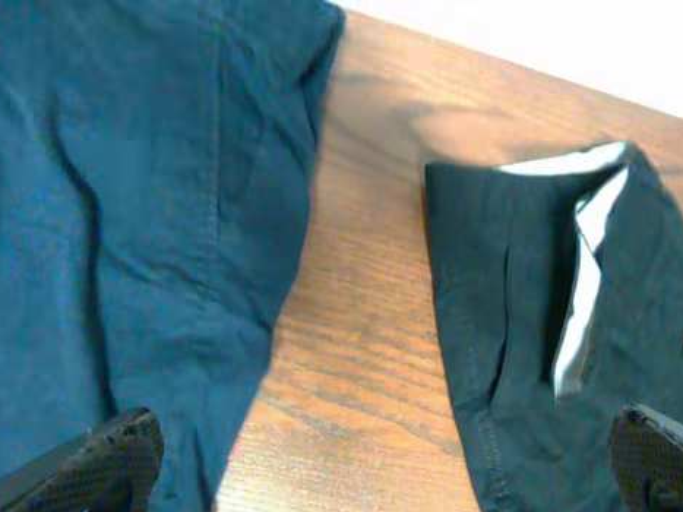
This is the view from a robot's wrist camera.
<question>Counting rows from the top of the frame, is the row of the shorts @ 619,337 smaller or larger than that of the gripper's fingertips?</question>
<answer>smaller</answer>
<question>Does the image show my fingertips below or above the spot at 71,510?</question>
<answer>above</answer>
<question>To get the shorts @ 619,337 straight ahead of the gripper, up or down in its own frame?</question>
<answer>down</answer>
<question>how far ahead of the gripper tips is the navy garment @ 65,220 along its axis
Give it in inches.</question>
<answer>6.3 inches</answer>
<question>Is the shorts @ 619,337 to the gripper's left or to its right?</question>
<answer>right</answer>
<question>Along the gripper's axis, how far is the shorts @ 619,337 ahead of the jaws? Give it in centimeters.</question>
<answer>24.5 centimeters</answer>
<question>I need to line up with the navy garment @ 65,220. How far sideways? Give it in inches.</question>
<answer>6.6 inches left</answer>
